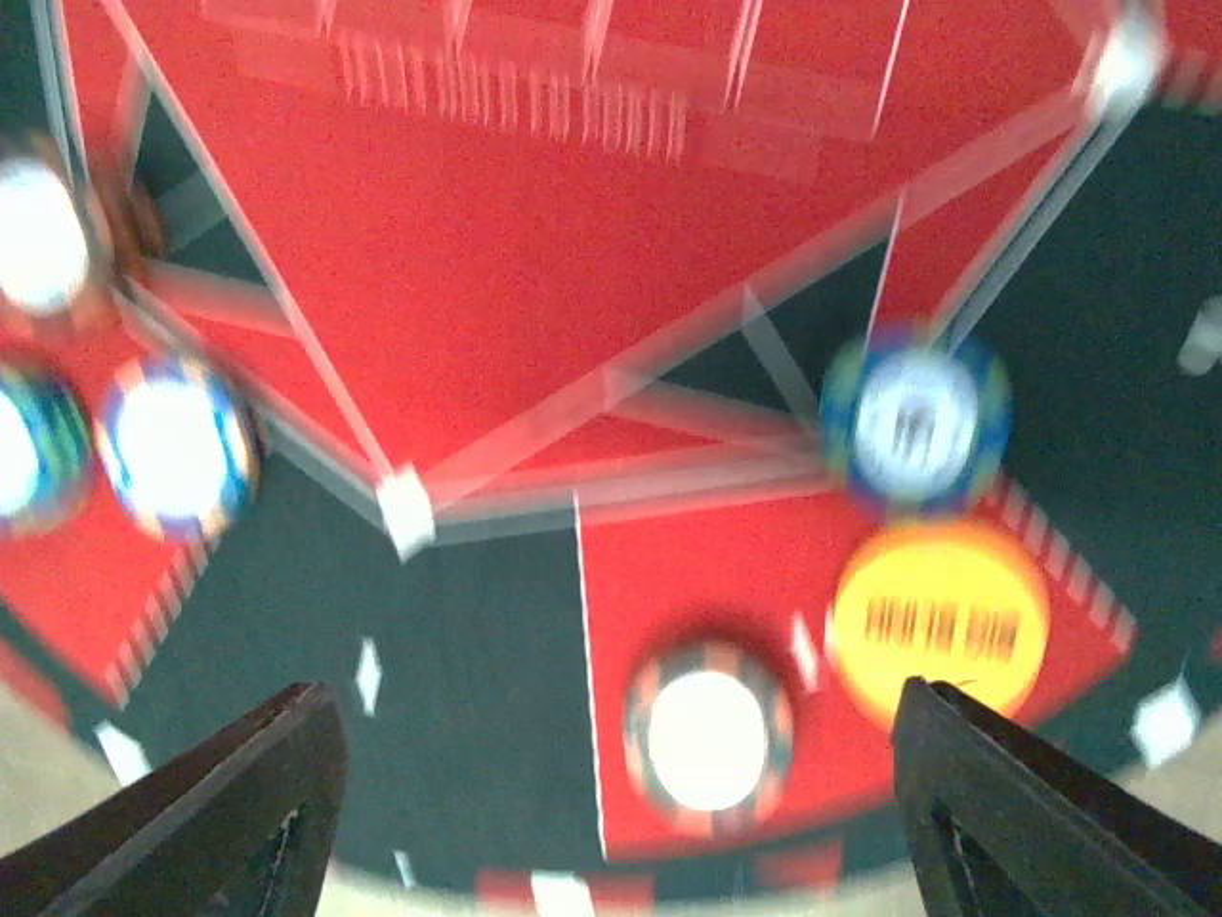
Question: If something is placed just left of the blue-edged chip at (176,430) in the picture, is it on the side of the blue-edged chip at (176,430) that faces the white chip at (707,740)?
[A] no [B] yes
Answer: [A]

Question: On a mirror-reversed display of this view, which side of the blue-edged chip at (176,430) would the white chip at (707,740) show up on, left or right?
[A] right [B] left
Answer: [B]

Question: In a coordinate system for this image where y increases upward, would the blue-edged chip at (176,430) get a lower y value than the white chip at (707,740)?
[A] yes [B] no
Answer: [B]

